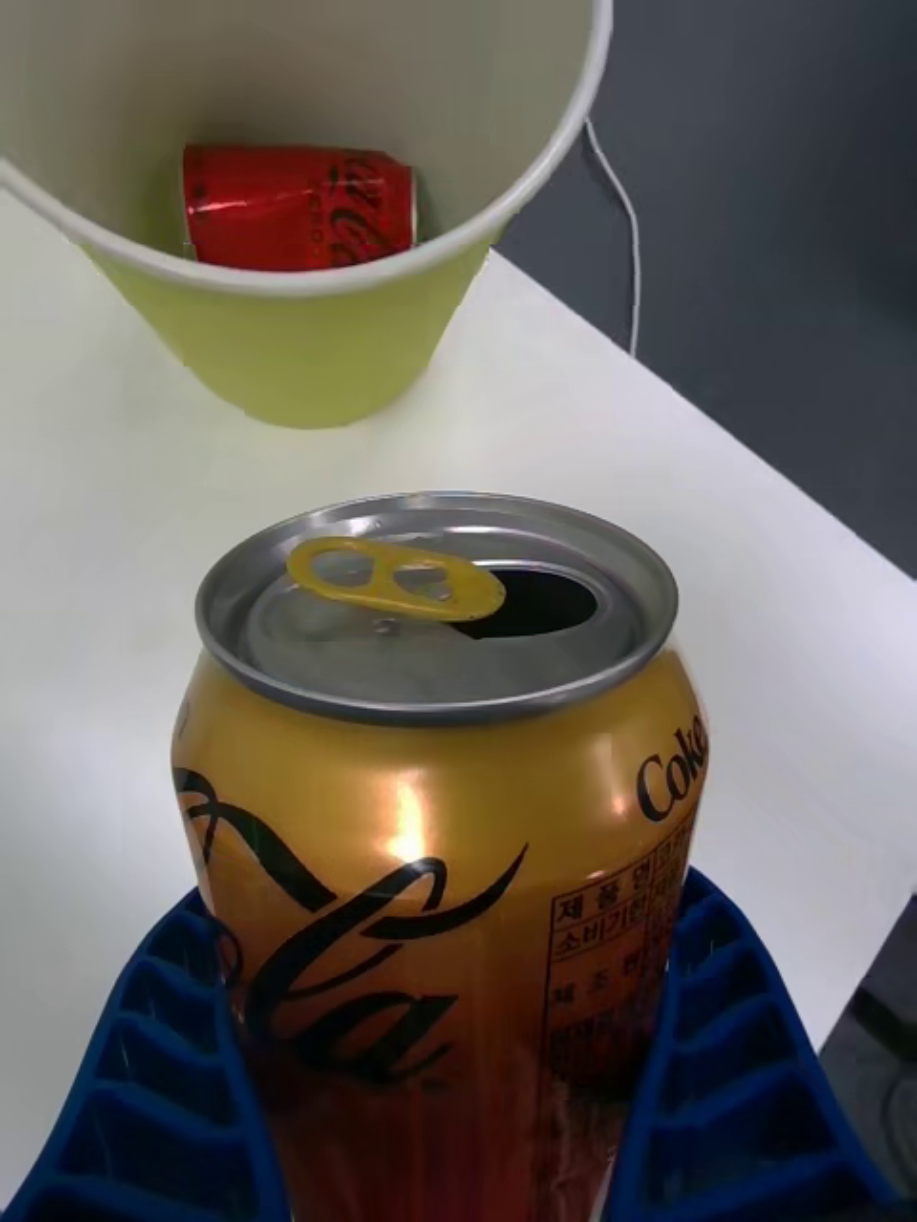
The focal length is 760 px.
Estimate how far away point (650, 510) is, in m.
0.45
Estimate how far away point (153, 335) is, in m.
0.42
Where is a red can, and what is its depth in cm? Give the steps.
Pixel: (297, 207)
Edges: (184, 209), (415, 209)
Apparent span = 415 − 184 = 231 px
True span ≈ 11.3 cm
Distance from the camera = focal length × true span ÷ apparent span = 760 × 11.3 ÷ 231 = 37.2 cm
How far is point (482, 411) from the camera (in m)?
0.44
